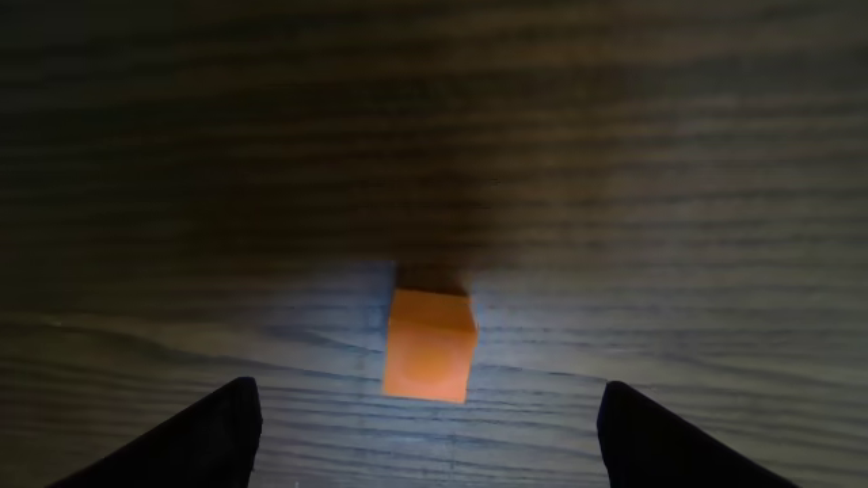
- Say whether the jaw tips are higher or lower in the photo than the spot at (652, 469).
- Higher
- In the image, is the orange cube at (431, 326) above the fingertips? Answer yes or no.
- Yes
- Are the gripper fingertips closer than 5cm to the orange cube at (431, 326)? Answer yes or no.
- Yes
